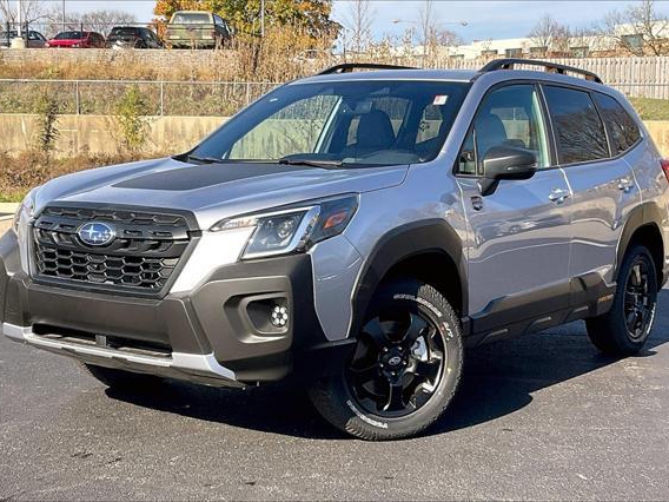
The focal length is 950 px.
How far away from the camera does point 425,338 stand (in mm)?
4844

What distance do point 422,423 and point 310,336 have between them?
0.96 meters

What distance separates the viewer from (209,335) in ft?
13.5

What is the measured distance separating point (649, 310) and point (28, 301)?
446 cm

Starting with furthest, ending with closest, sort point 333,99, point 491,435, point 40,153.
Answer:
1. point 40,153
2. point 333,99
3. point 491,435

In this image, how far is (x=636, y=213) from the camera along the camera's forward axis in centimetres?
646

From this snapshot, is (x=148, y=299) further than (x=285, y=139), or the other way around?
(x=285, y=139)

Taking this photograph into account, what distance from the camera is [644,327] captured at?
6.85 meters

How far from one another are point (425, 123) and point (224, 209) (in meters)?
1.58

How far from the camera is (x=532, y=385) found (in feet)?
19.7

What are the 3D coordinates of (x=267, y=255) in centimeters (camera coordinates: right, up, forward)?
(-29, -2, 412)

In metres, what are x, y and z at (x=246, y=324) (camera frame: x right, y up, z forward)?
(-0.38, -0.32, 4.13)

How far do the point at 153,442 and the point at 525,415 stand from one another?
2069 millimetres

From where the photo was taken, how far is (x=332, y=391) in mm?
4524

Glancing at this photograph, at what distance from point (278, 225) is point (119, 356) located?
96cm

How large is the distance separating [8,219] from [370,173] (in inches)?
453

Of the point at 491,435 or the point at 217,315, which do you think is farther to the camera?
the point at 491,435

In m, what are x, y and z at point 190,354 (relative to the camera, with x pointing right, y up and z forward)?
(-0.63, -0.45, 4.17)

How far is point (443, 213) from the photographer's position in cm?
485

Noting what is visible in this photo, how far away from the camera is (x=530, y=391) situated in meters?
5.85

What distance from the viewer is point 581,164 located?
19.9ft

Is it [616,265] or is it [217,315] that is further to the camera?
[616,265]

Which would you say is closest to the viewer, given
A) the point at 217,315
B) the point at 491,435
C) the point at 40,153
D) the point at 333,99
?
the point at 217,315
